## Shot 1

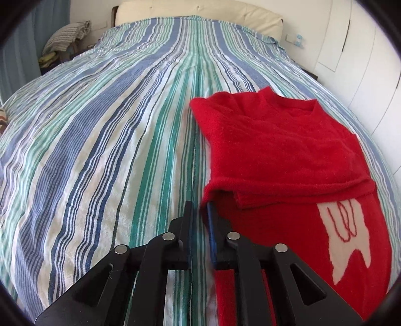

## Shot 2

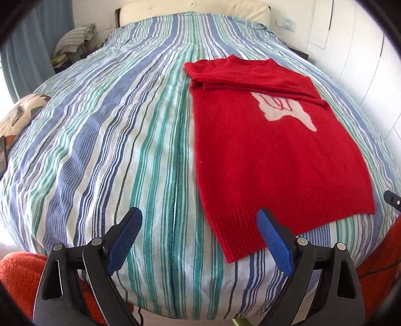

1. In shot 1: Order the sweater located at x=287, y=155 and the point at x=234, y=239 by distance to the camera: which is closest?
the point at x=234, y=239
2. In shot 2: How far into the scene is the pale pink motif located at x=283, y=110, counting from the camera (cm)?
25.4 centimetres
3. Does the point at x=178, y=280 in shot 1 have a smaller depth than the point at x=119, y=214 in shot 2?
yes
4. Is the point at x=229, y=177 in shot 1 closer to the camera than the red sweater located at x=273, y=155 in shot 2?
yes
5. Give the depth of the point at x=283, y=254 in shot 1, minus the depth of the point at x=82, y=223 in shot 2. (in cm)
-7.1 centimetres
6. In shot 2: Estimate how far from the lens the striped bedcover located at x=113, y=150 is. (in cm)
19.5 centimetres
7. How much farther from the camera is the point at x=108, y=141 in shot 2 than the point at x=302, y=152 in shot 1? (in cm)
4.6 centimetres
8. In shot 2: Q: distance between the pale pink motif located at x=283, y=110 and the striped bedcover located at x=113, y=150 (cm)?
30.5 centimetres
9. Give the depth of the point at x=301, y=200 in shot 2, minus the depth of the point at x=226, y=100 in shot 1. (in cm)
-6.0 centimetres
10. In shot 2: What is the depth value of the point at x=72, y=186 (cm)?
16.0 centimetres
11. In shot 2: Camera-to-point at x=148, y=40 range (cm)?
78.1 centimetres
